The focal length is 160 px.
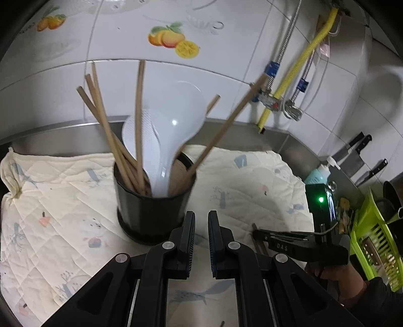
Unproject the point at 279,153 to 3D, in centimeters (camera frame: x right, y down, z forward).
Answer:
(31.3, -8.5, 57.1)

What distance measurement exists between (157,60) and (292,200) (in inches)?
18.20

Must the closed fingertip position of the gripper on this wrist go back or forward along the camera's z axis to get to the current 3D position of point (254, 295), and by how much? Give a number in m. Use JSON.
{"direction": "back", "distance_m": 0.087}

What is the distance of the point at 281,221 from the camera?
0.315 meters

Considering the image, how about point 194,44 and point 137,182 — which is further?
point 194,44

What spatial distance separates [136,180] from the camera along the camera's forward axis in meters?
0.182

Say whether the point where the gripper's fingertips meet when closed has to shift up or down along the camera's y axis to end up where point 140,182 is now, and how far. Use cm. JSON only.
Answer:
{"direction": "up", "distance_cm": 2.5}

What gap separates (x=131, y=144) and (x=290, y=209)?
0.389m

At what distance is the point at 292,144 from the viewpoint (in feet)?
1.678

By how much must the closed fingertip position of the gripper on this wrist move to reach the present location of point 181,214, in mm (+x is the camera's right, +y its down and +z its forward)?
(-27, 19, 71)

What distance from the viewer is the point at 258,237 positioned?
9.88 inches

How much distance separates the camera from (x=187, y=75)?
0.252 meters

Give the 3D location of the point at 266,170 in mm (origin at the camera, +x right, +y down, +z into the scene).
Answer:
(195, -12, 445)

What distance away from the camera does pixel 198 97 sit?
19.2cm

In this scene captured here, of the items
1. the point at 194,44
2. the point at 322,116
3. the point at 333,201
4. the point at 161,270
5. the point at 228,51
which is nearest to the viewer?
the point at 161,270

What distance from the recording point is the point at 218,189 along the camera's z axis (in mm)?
338

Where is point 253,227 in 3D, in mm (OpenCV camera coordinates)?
(102, 105, 286)

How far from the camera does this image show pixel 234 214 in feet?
0.986

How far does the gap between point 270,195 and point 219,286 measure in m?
0.267

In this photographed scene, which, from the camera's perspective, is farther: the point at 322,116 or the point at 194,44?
the point at 322,116

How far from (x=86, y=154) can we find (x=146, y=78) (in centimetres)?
17.8

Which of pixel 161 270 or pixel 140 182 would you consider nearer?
pixel 161 270

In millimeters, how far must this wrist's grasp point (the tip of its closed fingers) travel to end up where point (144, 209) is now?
64

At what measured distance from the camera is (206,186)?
0.335 m

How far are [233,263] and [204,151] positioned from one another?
0.127 m

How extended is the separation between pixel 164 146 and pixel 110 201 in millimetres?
144

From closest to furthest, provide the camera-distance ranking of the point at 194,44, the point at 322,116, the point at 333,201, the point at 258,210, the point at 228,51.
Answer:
the point at 333,201, the point at 194,44, the point at 228,51, the point at 258,210, the point at 322,116
